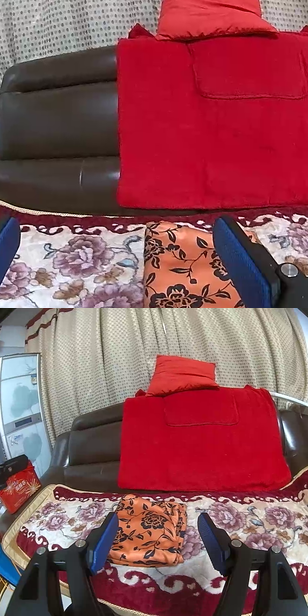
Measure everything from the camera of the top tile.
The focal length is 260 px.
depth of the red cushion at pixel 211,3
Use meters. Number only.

0.764

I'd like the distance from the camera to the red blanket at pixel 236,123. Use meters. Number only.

0.705

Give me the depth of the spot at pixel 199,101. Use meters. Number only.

0.728

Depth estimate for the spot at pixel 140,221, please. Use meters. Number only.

0.631

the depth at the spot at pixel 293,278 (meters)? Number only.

0.070

